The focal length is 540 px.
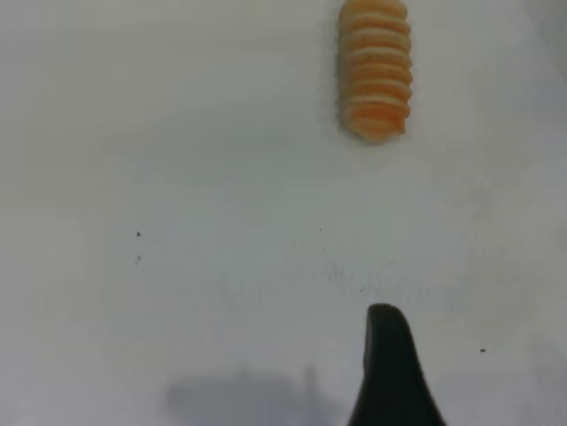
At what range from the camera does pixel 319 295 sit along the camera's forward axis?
456 millimetres

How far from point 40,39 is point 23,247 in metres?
0.201

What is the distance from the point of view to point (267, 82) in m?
0.512

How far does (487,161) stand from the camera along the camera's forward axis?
497mm

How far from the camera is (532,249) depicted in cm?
47.5

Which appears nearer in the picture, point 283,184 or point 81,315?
point 81,315

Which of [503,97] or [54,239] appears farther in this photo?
[503,97]

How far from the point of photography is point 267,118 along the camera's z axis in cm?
50.1

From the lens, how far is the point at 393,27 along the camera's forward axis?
0.492 metres

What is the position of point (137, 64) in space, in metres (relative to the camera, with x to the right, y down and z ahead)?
(-0.142, -0.145, 0.512)

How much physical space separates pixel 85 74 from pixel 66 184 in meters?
0.108

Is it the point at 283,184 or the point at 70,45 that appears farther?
the point at 70,45

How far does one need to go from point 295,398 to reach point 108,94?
31.6 cm

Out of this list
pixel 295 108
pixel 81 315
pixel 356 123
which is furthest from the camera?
pixel 295 108

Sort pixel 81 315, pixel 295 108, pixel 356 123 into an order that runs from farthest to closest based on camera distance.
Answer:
pixel 295 108, pixel 356 123, pixel 81 315

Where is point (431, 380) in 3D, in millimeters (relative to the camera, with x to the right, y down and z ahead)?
(114, 129, 440)

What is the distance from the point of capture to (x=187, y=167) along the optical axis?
0.484m

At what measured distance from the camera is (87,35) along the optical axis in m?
0.518

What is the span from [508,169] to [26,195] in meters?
0.426

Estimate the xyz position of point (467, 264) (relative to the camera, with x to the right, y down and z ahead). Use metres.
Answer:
(0.153, 0.039, 0.468)

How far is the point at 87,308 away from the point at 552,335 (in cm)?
38.3

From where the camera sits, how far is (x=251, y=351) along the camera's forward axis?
0.440m

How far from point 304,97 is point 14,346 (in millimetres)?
325
